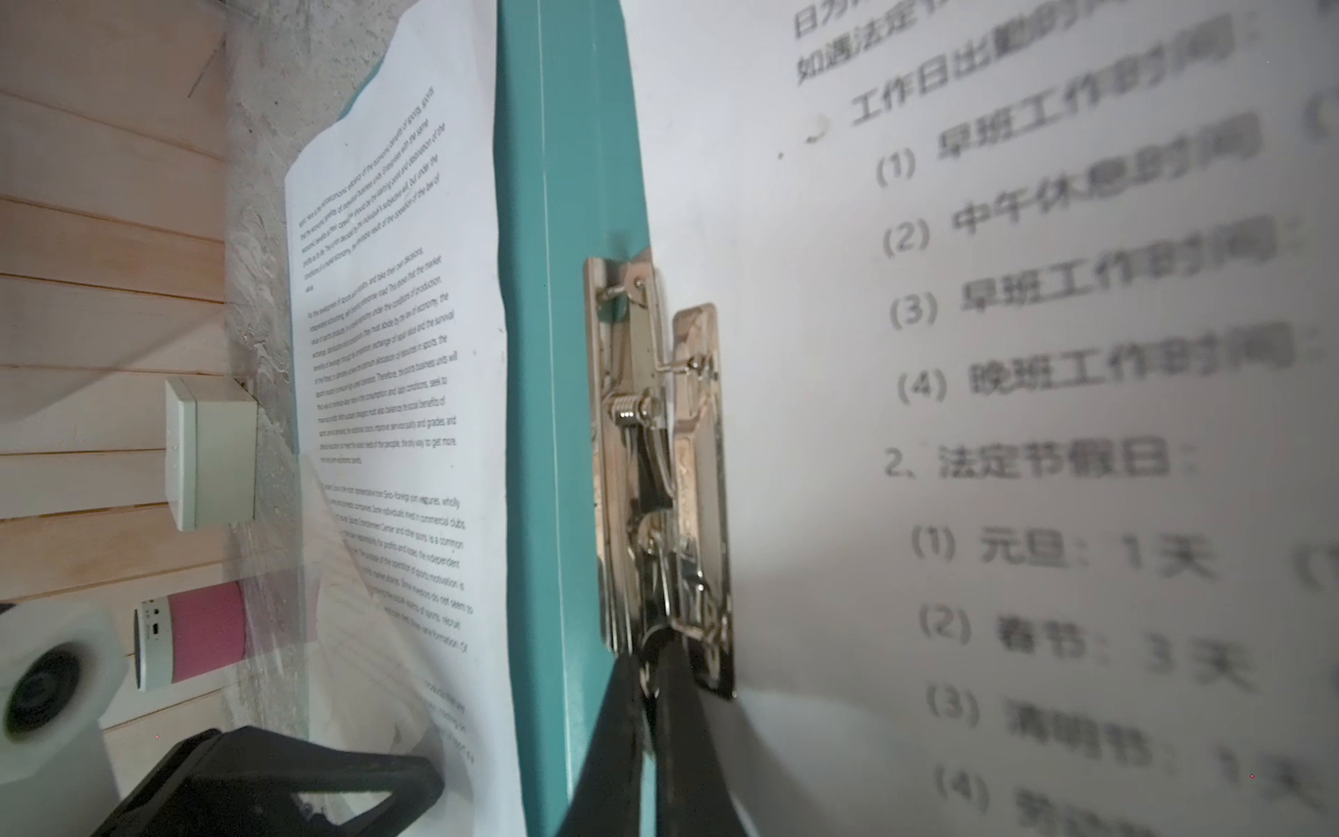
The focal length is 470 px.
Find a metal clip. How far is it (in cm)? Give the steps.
Pixel: (657, 463)
Edge pixels: (594, 478), (723, 472)
Span in the image = √((723 − 594)² + (478 − 472)²) = 129 px
Actual span ≈ 2.7 cm
Depth = focal length × actual span / span in the image = 470 × 2.7 / 129 = 9.8 cm
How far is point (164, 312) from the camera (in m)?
0.44
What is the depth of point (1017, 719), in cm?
6.1
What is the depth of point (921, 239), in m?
0.07
